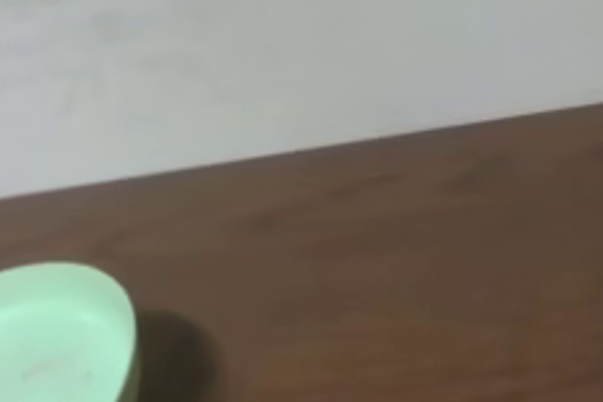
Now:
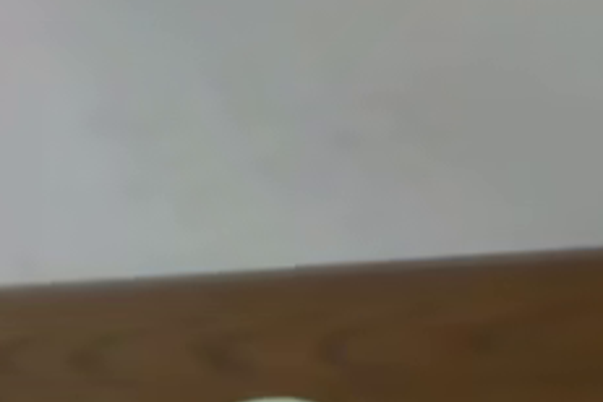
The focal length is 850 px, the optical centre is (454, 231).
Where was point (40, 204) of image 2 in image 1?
out of view
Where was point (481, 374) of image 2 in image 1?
[269, 250]
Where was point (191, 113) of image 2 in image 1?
out of view
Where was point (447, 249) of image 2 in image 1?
[236, 151]
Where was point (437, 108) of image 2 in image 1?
out of view
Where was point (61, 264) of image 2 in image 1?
out of view
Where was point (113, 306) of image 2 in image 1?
out of view
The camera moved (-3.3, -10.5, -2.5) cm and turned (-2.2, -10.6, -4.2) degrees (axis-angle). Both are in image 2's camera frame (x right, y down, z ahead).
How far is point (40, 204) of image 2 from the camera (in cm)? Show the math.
In image 1: out of view, so can't triangulate
Depth by eye ≈ 70.2 cm
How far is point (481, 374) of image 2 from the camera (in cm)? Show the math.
In image 1: (269, 250)
Lens distortion: small
Corrected for the turn = (269, 250) rotated by (2.2, 10.6, 4.2) degrees = (429, 210)
Parallax in y = 210 - 374 = -164 px
Pixels from centre = 210 - 231 = -21 px
Depth = (focal length * move down - pixels from centre * move ahead) / parallax = (850 * (-10.5) - (-21) * (-2.5)) / (-164) = (-8925 - 52.5) / (-164) = -8977.5 / (-164) = 54.7 cm
